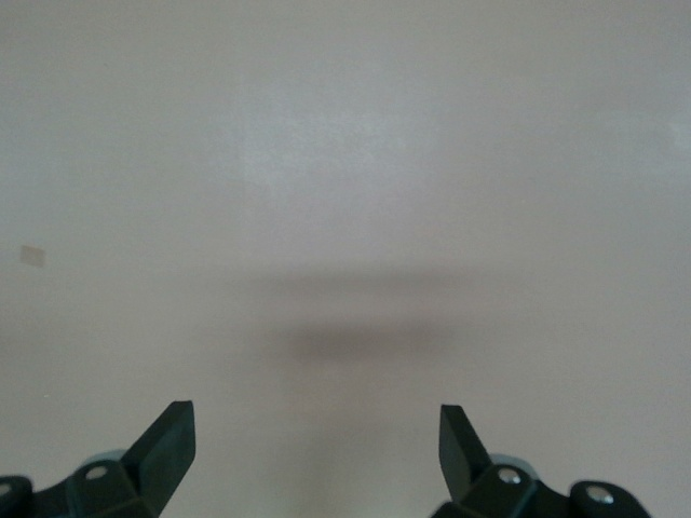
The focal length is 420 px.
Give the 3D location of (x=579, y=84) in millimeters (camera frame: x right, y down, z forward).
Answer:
(294, -224, 526)

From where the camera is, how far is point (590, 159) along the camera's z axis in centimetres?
54.0

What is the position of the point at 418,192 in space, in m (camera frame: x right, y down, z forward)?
(0.091, -0.088, 0.541)

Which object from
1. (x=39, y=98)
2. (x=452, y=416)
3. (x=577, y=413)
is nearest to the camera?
(x=452, y=416)

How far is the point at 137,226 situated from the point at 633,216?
654mm

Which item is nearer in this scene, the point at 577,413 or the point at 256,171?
the point at 256,171

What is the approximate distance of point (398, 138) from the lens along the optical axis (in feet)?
1.74

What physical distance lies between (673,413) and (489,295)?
326 mm

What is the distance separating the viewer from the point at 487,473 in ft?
0.35

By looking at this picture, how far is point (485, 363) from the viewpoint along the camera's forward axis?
577 mm

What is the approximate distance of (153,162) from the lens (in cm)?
52.9

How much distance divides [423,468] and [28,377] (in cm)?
56.4

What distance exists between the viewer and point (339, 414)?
58.3 cm

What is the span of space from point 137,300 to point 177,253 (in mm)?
85

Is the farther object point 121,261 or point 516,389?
point 516,389

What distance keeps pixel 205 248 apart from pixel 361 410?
12.06 inches

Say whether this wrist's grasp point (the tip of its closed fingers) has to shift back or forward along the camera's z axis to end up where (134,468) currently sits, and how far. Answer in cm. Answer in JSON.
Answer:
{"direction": "back", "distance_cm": 5.1}

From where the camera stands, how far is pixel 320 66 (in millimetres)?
517

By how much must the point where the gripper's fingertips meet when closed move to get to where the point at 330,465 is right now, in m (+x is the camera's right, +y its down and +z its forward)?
(-0.014, 0.233, 0.430)

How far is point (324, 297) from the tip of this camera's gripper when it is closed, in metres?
0.40

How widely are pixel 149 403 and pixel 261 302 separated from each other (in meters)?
0.21

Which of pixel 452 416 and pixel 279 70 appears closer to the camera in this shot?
pixel 452 416

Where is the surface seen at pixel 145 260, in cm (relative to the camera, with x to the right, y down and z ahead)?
(-26.7, 0.0, 54.6)

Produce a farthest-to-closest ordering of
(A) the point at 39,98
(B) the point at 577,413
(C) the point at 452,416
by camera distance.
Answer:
(B) the point at 577,413
(A) the point at 39,98
(C) the point at 452,416

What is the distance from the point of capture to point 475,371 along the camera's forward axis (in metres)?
0.58

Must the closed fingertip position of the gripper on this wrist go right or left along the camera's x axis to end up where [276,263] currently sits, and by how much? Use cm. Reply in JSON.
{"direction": "left", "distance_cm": 8.3}

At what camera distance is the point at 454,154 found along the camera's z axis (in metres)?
0.54
